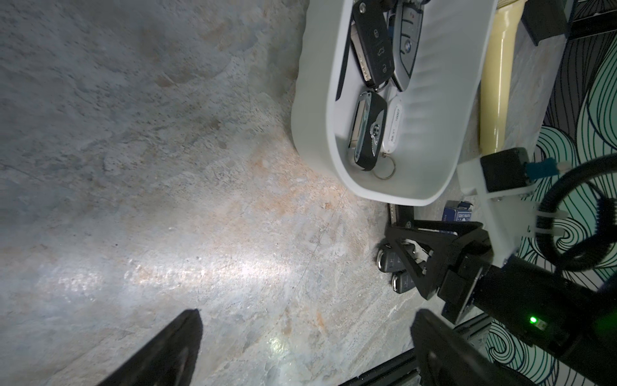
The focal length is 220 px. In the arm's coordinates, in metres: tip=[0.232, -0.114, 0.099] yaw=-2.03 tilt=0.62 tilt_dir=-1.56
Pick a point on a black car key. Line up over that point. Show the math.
Black car key: pixel (371, 42)
Spot straight below the gripper: (242, 243)
Error right in the image ≈ 0.113 m
Error up in the image ≈ 0.151 m
Image right, in the arm's axes = (cos(yaw), sin(yaw)) = (cos(-2.03), sin(-2.03)) = (-0.443, -0.896)
Image up, in the arm's axes = (-sin(yaw), cos(yaw)) = (0.896, -0.443)
Move = error right × image right + error up × image up = 0.113 × (-0.443, -0.896) + 0.151 × (0.896, -0.443) = (0.085, -0.168) m
New position = tip + move = (0.232, -0.114) + (0.085, -0.168) = (0.317, -0.282) m
Length of the move = √(0.085² + (-0.168)²) = 0.188 m
Lined up before the move (within 0.02 m)? 0.188 ≥ 0.02, so no
